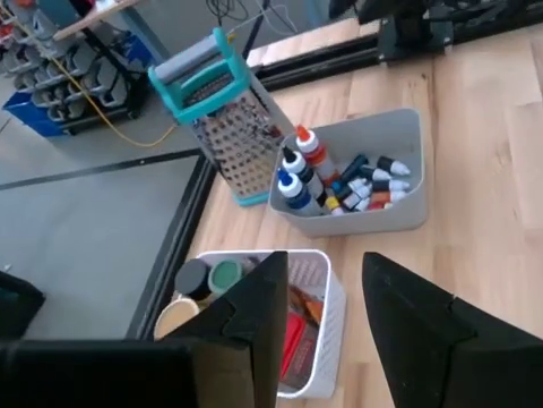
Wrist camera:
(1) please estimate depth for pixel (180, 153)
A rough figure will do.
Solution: Looks like 8 feet.
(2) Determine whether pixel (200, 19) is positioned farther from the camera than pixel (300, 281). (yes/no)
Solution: yes
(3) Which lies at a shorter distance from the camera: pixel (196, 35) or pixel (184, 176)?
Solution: It looks like pixel (184, 176) is nearer.
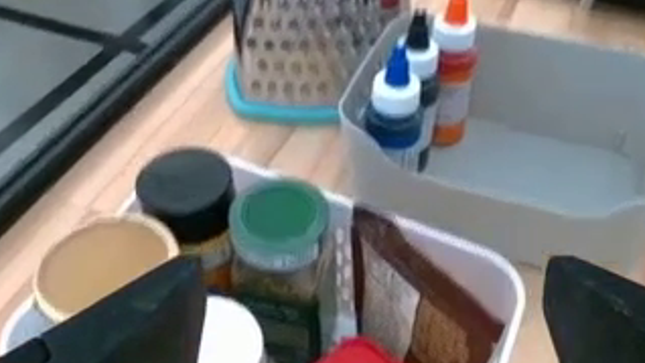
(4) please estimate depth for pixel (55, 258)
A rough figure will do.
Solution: Looks like 1 foot.
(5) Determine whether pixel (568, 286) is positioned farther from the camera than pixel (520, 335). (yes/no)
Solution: no
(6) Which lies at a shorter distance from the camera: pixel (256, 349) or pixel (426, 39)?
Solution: It looks like pixel (256, 349) is nearer.
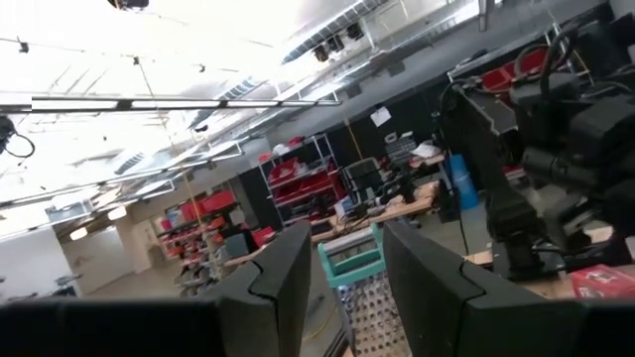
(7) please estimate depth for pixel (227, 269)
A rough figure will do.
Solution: Looks like 10 feet.
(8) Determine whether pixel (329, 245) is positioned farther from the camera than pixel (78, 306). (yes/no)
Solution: yes
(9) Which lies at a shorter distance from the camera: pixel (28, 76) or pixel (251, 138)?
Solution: It looks like pixel (28, 76) is nearer.
